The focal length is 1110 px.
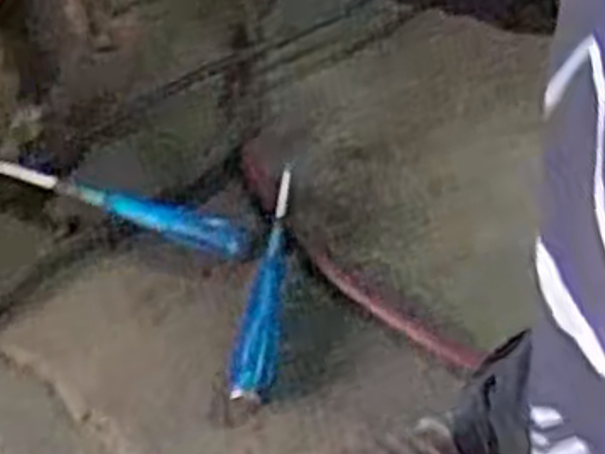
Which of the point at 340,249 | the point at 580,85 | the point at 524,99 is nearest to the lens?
the point at 580,85

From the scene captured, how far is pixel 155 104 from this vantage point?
2.810 ft

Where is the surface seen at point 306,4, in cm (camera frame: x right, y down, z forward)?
(0.4, -18.6, 92.8)

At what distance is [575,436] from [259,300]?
1.374ft

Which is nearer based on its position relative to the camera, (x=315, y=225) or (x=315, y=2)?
(x=315, y=225)

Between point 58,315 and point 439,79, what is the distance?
1.161 ft

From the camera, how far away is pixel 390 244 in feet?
2.63

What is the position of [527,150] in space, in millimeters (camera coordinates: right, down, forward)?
(173, -59, 849)

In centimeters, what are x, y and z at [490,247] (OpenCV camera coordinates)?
(13.6, 1.5, 80.3)

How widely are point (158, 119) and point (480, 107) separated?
251 mm

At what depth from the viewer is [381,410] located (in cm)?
72.2

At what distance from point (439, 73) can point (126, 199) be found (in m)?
0.28

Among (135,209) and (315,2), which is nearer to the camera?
(135,209)

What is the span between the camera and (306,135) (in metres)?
0.85

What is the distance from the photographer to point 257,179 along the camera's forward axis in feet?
2.69

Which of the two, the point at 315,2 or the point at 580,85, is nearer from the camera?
the point at 580,85

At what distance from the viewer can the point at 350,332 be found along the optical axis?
75.5 centimetres

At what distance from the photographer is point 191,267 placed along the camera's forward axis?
0.80m

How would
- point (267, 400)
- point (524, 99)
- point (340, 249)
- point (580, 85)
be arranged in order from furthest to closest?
1. point (524, 99)
2. point (340, 249)
3. point (267, 400)
4. point (580, 85)

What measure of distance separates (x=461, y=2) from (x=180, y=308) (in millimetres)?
373

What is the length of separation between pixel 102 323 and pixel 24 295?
0.06 m

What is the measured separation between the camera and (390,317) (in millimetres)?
764

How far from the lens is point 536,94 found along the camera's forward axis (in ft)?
2.87
